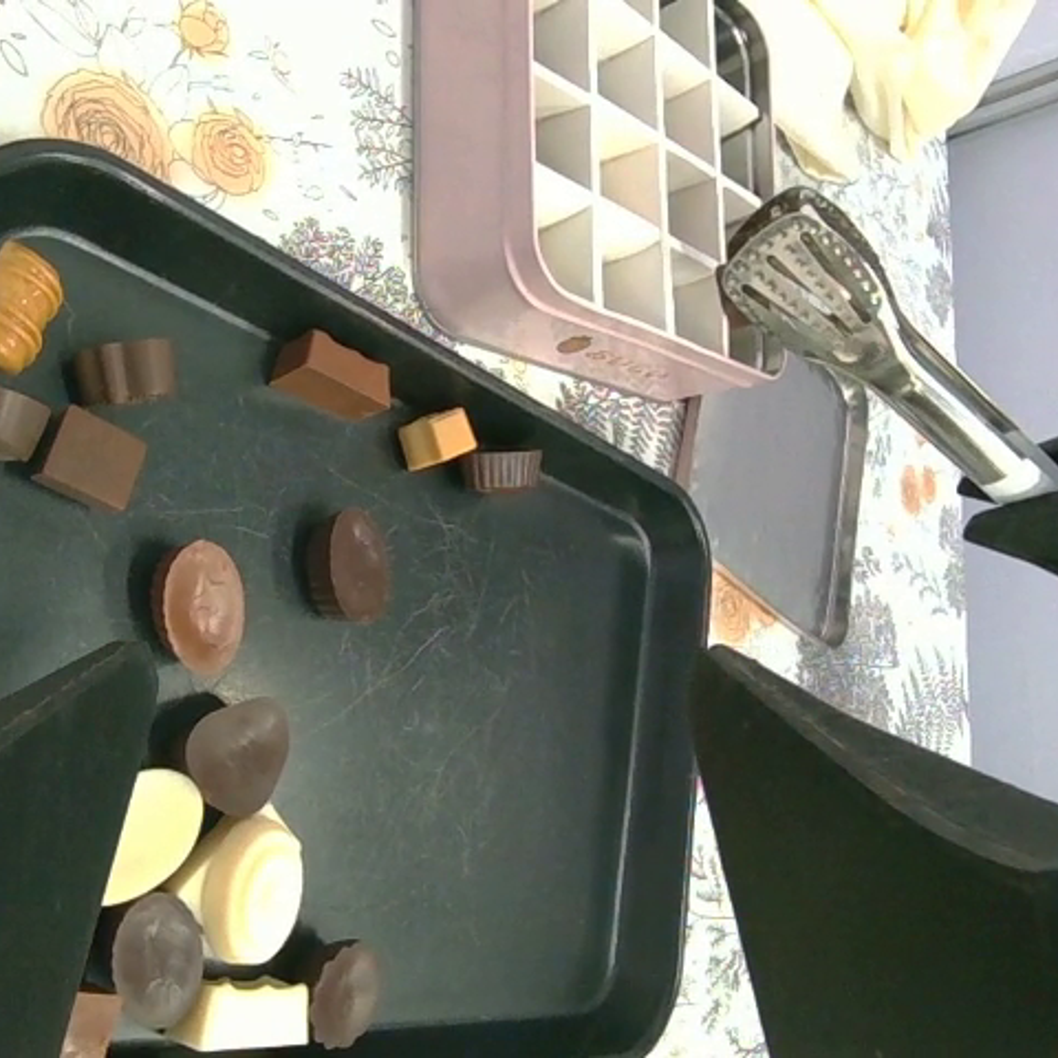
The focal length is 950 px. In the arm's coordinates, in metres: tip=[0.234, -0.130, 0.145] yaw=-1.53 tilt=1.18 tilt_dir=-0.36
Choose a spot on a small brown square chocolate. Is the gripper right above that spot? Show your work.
Small brown square chocolate: pixel (95, 452)
Where the gripper would land: (62, 665)
Gap right in the picture ≈ -0.002 m
Gap up in the picture ≈ 0.054 m
Picture right, in the arm's axes = (cos(yaw), sin(yaw)) = (cos(-1.53), sin(-1.53)) = (0.041, -0.999)
Picture up, in the arm's axes = (-sin(yaw), cos(yaw)) = (0.999, 0.041)
Move = gap right * picture right + gap up * picture up = -0.002 * (0.041, -0.999) + 0.054 * (0.999, 0.041) = (0.054, 0.004) m
Goal = tip + move = (0.234, -0.130) + (0.054, 0.004) = (0.288, -0.126) m
Distance to move = sqrt(0.054^2 + 0.004^2) = 0.054 m
Lined up (within 0.02 m)? 0.054 >= 0.02, so no
